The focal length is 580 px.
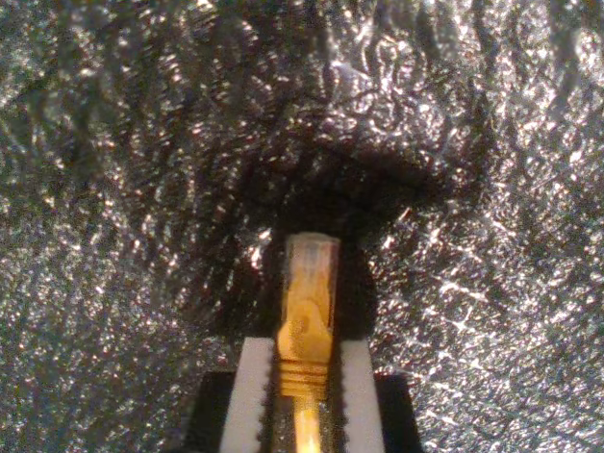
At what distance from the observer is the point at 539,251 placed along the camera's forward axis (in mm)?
135

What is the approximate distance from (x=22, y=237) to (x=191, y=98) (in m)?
0.05

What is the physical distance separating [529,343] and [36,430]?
0.424 ft

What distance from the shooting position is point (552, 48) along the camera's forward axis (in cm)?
11.7

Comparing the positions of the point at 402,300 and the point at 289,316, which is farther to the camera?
the point at 402,300

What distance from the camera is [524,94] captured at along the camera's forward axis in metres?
0.12

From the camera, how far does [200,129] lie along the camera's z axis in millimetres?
125

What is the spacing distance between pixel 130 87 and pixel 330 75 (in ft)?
0.14

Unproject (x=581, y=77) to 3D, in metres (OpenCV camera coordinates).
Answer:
(0.057, -0.030, 0.119)

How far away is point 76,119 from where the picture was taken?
4.91 inches

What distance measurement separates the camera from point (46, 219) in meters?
0.13

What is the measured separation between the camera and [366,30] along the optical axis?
117 mm

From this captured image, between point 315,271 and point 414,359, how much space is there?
0.135ft

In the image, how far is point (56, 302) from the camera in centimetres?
14.2

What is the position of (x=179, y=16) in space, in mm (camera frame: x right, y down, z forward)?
(-24, -41, 116)

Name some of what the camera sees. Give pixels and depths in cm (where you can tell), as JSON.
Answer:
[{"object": "black bubble-wrap mat", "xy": [113, 189], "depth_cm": 13.1}, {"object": "cable", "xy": [306, 329]}]
